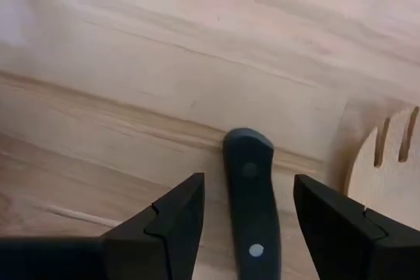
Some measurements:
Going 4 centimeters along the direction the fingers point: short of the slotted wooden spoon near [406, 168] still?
no
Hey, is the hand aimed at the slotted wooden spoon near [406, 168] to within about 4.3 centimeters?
no
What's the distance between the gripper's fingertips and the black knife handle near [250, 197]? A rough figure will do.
approx. 1 centimeter
